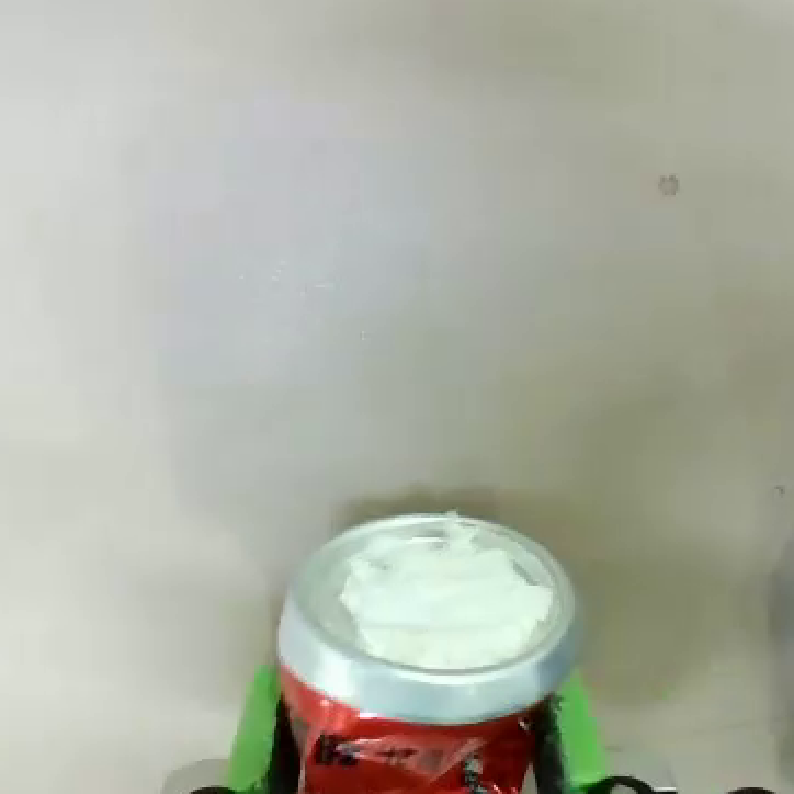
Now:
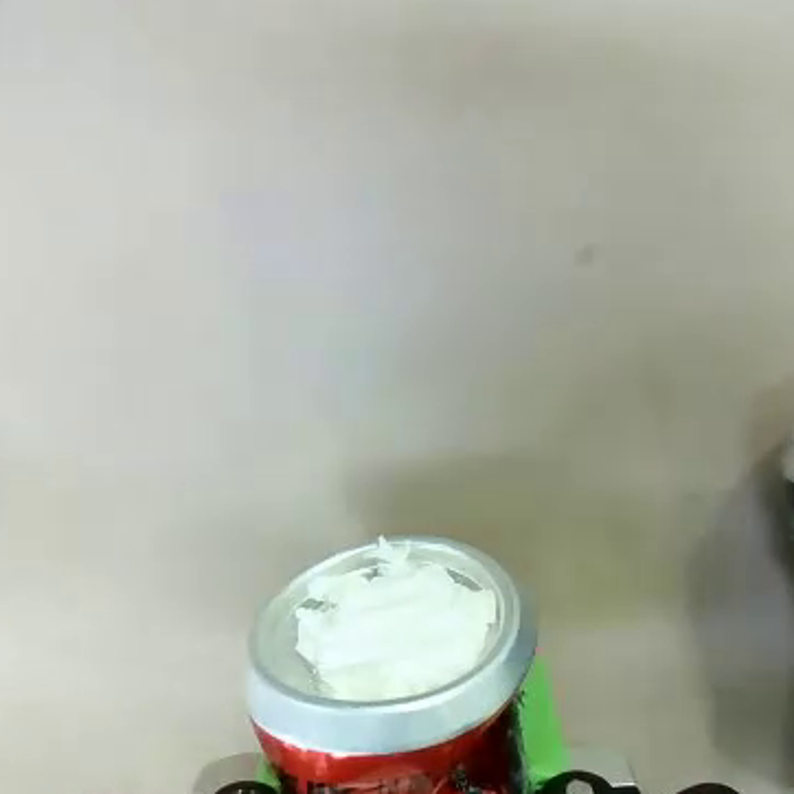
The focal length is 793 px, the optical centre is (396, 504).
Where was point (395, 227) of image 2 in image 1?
[424, 134]
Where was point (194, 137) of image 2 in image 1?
[162, 20]
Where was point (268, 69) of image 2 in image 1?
out of view
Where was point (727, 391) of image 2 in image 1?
out of view
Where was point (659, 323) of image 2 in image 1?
[756, 273]
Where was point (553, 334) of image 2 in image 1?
[625, 280]
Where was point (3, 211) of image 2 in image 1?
out of view
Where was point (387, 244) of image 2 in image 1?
[412, 157]
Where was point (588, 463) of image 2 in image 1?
[660, 446]
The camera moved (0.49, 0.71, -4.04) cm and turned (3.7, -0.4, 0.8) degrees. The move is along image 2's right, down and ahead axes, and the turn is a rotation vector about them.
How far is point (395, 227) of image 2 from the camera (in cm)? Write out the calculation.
Match in image 1: (424, 134)
Lens distortion: too large to triangulate
Estimated depth ≈ 16.4 cm
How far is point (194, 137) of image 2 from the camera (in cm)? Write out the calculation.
Match in image 1: (162, 20)
Lens distortion: too large to triangulate
Estimated depth ≈ 15.9 cm
